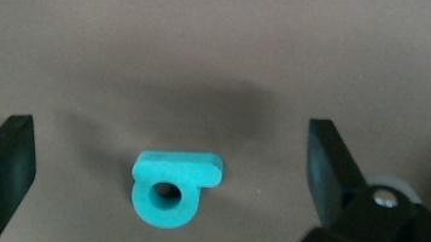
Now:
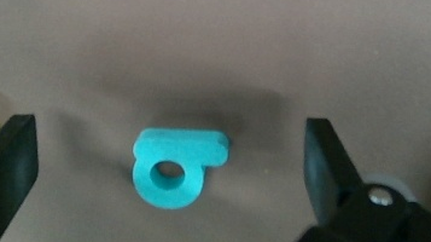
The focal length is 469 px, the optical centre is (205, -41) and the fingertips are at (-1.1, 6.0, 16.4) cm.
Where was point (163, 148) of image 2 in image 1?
[160, 170]
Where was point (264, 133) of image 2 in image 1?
[264, 140]
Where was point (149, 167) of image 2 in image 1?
[147, 188]
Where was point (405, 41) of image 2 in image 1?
[403, 49]
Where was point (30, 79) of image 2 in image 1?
[33, 90]
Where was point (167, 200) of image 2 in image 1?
[164, 219]
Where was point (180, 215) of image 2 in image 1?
[176, 234]
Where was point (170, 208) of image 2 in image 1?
[167, 228]
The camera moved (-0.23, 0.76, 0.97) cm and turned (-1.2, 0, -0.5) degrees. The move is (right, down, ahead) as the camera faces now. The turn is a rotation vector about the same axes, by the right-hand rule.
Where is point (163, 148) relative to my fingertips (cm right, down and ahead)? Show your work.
Same point in image 1: (160, 170)
Lens distortion: small
Without the rotation = (160, 170) rotated by (1.2, 0, 0.5) degrees = (159, 158)
Parallax in y = 158 - 148 = 10 px
Pixels from centre = 158 - (-41) = 199 px
Depth = (focal length * move down - pixels from centre * move ahead) / parallax = (469 * 0.76 - 199 * 0.97) / 10 = (356.44 - 193.03) / 10 = 163.41 / 10 = 16.3 cm
Right of the camera = (x - centre x) * depth / focal length = (163 - 205) * 16.3 / 469 = -1.5 cm
Down from the camera = (y - centre y) * depth / focal length = (148 - (-41)) * 16.3 / 469 = 6.6 cm
From the fingertips = (right, down, depth) - fingertips = (-1.5, 6.6, 16.3) - (-1.1, 6.0, 16.4) = (-0.4, 0.6, -0.1) cm
Between the fingers? yes
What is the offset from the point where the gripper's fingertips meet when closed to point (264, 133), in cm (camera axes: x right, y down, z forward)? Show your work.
Same point in image 1: (264, 140)
Lens distortion: small
Without the rotation = (264, 140) rotated by (1.2, 0, 0.5) degrees = (262, 129)
Parallax in y = 129 - 133 = -4 px, too small to triangulate
Depth ~ 16.1 cm
Right of the camera = (x - centre x) * depth / focal length = (264 - 205) * 16.1 / 469 = 2.0 cm
Down from the camera = (y - centre y) * depth / focal length = (133 - (-41)) * 16.1 / 469 = 6.0 cm
From the fingertips = (right, down, depth) - fingertips = (2.0, 6.0, 16.1) - (-1.1, 6.0, 16.4) = (3.1, 0.0, -0.3) cm
Between the fingers? maybe
